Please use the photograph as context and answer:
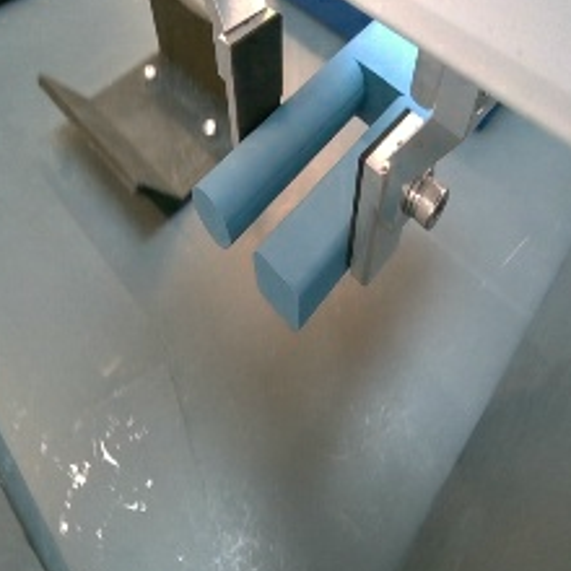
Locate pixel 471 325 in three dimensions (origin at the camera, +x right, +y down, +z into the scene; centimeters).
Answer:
(11.1, 1.8, 24.0)

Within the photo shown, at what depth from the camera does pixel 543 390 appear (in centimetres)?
19.5

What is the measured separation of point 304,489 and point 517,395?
113mm

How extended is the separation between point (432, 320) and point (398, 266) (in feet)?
0.112

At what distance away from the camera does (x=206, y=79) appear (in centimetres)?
31.7

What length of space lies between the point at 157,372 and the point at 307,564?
110 mm

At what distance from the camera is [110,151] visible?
252 millimetres

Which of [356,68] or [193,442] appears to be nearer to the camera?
[356,68]

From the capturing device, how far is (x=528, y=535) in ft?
0.510

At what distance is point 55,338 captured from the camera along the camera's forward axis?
239 mm

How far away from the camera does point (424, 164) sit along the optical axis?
0.110 metres

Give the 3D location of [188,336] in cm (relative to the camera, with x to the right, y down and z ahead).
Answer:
(-5.7, 2.2, 23.9)

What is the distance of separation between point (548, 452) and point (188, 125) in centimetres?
27.3

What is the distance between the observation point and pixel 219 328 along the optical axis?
0.241 metres

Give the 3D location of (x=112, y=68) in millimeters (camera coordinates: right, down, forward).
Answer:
(-151, -143, 351)

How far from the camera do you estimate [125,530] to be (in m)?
0.195

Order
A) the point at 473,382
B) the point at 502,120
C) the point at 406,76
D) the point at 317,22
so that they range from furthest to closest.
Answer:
the point at 317,22 > the point at 502,120 > the point at 473,382 > the point at 406,76

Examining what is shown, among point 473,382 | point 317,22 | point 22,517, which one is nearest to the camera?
point 22,517

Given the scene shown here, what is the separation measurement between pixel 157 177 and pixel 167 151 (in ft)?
0.088

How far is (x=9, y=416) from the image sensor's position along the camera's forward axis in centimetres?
21.9

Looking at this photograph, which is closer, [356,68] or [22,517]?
[356,68]

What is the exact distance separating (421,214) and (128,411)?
17.7 centimetres

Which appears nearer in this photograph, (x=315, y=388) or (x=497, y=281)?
(x=315, y=388)
